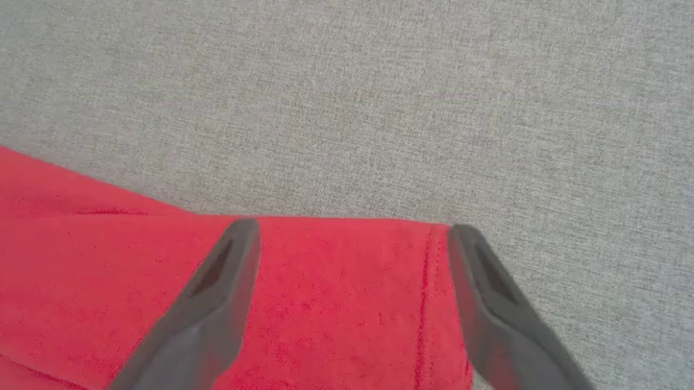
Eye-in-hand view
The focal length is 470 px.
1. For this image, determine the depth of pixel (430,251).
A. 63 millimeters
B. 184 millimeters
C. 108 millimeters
B.
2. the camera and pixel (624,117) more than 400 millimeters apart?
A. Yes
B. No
B.
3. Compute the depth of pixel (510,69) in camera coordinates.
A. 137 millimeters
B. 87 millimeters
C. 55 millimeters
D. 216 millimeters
D.
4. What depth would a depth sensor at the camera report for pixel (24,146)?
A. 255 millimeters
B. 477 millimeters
A.
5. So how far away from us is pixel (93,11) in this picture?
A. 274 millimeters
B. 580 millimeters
A.
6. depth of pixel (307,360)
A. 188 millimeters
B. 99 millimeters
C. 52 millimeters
A.
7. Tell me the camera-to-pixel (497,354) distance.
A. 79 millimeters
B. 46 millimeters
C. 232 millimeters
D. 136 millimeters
A.
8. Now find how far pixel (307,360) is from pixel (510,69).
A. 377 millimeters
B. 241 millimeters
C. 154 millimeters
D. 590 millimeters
C.
